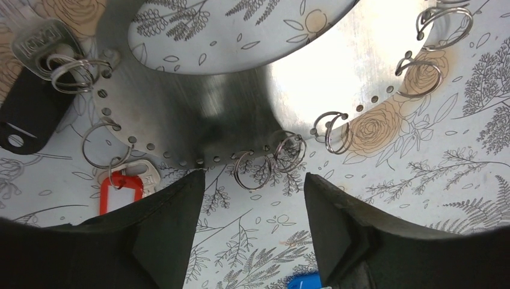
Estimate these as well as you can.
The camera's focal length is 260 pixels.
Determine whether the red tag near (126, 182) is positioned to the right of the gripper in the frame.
No
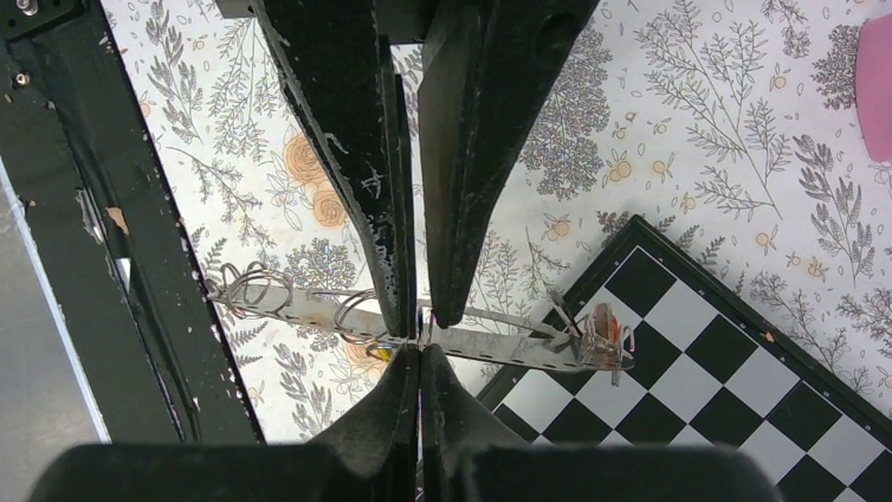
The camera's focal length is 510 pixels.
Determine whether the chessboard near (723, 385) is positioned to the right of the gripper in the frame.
Yes
